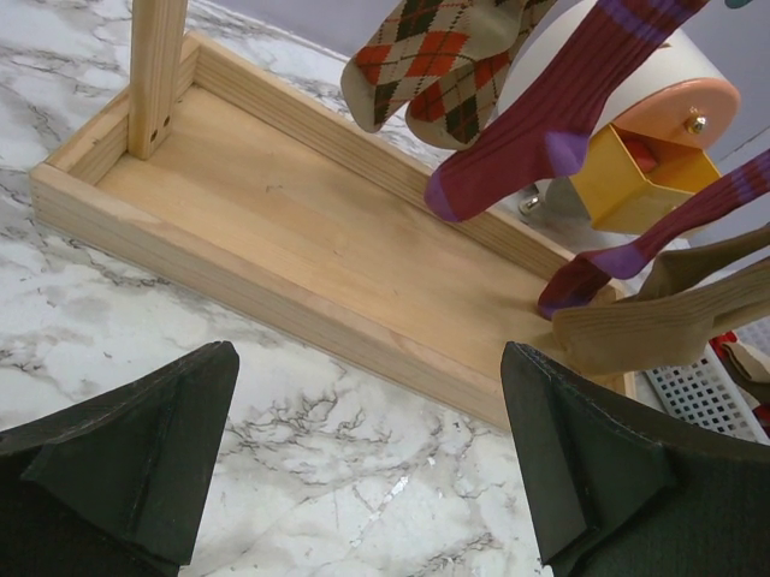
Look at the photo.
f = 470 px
The approach-axis offset between the TCP and the brown argyle sock @ <426, 39> is 319mm.
Relative to the jaws, the side-to-side position of the brown argyle sock @ <426, 39> is 37mm right.
